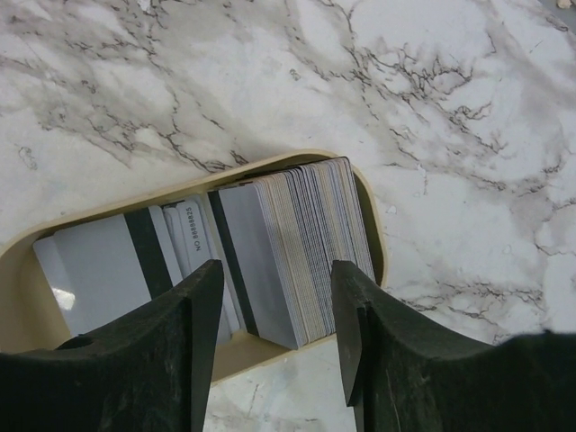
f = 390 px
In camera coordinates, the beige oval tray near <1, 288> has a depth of 18.0 centimeters.
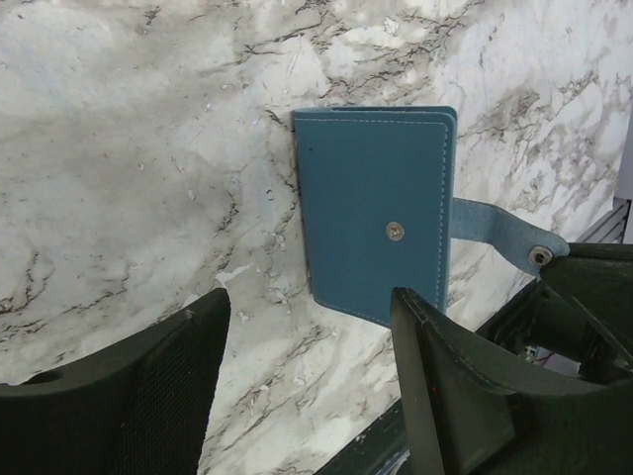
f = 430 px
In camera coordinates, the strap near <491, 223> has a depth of 17.9 centimeters.
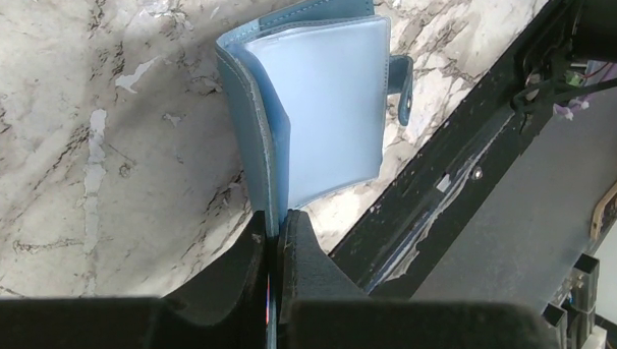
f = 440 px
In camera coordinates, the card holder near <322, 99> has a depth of 19.2 centimeters.
